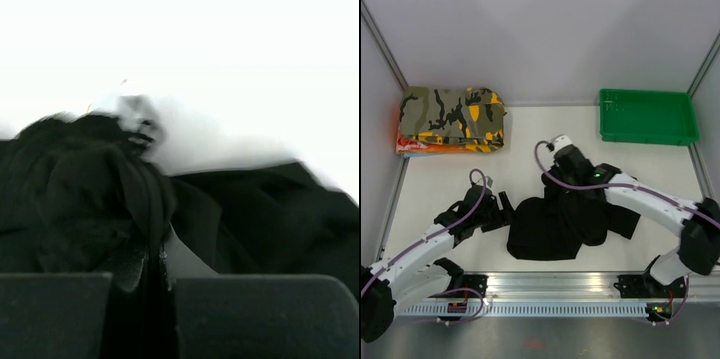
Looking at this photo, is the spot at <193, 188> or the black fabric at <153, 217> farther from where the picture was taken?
the spot at <193, 188>
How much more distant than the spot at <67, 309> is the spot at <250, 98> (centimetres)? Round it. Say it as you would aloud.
twenty-six centimetres
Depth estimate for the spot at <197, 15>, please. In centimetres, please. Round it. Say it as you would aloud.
twenty-eight centimetres
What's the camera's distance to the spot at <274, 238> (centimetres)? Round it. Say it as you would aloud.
twenty-six centimetres
